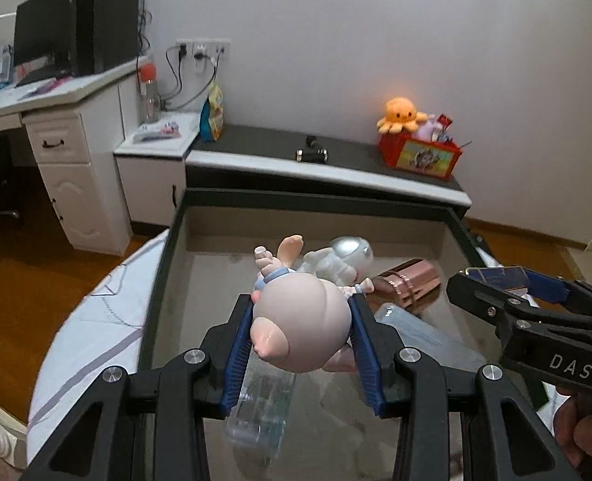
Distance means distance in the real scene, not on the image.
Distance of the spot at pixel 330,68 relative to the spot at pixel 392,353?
About 122.0cm.

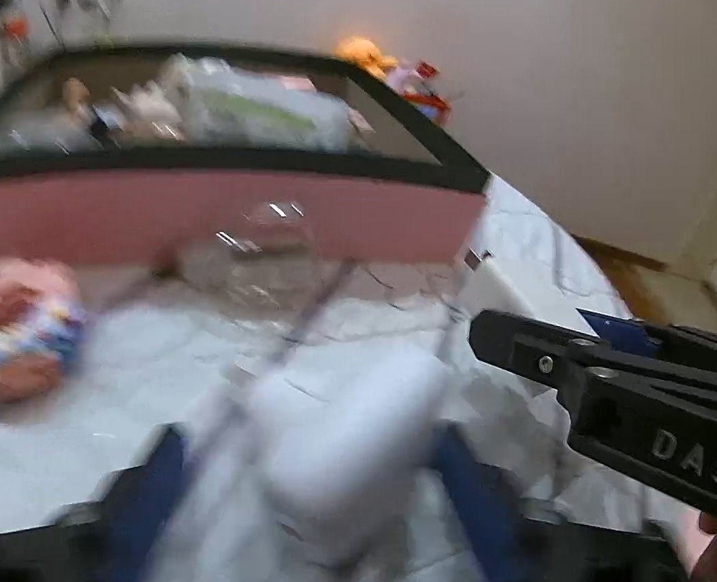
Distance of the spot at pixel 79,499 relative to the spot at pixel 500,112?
About 177.9cm.

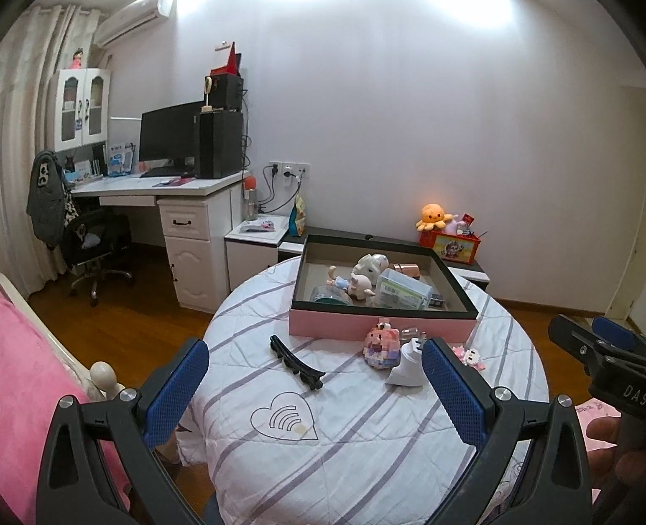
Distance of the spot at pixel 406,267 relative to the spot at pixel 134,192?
About 134.8cm.

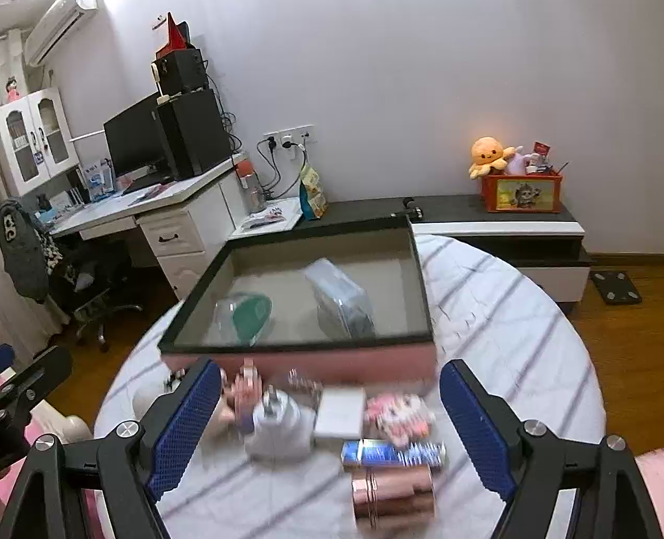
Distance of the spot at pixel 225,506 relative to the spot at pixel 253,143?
About 154.1cm.

